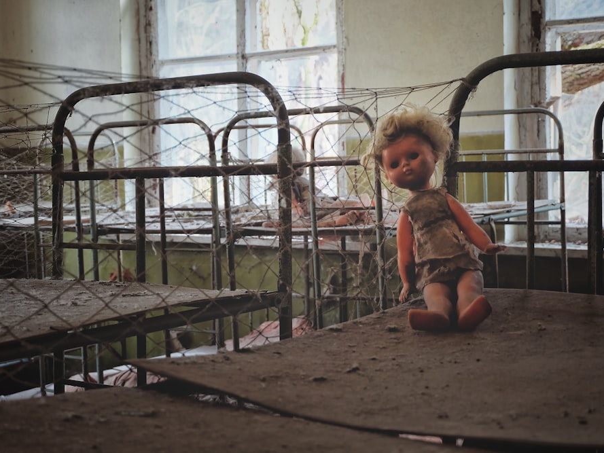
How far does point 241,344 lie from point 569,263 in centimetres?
209

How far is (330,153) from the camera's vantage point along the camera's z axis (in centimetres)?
519

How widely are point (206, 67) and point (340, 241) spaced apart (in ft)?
8.36

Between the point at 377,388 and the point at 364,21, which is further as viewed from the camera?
the point at 364,21

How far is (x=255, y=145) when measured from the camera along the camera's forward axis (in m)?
5.42

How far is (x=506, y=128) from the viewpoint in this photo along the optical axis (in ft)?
13.8

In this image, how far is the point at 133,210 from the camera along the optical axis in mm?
5480

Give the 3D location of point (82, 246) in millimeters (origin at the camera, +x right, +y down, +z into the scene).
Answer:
(-810, 75, 2320)

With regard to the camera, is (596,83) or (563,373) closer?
(563,373)

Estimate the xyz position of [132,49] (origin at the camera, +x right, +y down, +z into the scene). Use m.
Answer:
(-1.58, -1.65, 5.85)

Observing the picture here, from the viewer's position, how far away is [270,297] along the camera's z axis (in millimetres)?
1738

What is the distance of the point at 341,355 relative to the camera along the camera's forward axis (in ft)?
3.97

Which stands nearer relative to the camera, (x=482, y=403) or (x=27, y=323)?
(x=482, y=403)

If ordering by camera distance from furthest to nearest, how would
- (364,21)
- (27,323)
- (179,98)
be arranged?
(179,98), (364,21), (27,323)

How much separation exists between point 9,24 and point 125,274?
9.08 ft

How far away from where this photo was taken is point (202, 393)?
1075 mm

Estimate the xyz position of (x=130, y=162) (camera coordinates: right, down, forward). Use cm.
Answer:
(-158, -59, 578)

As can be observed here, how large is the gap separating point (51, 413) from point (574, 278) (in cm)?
348

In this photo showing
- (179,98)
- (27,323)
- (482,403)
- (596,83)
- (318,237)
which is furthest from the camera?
(179,98)

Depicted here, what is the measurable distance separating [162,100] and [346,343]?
16.4ft

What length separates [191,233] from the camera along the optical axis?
3.72m

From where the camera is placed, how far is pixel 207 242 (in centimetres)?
517

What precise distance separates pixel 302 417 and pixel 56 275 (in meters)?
1.60
